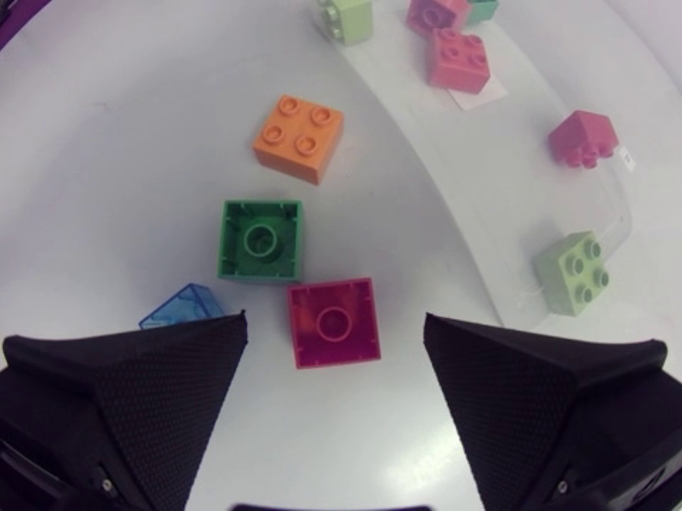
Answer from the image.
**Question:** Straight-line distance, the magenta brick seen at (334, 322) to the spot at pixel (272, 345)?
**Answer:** About 3.5 cm

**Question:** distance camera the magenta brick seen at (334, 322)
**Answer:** About 12.2 cm

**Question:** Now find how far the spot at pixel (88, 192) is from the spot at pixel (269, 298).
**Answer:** About 13.0 cm

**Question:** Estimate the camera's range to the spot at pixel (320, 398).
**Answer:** About 13.3 cm

